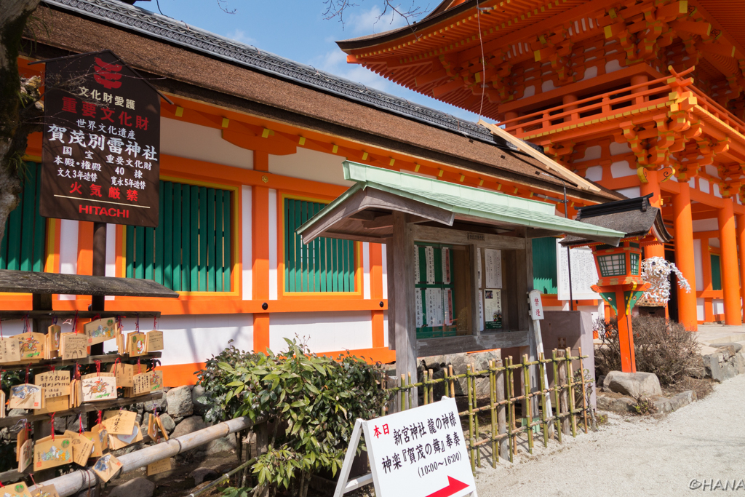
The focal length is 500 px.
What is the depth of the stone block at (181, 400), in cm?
512.5
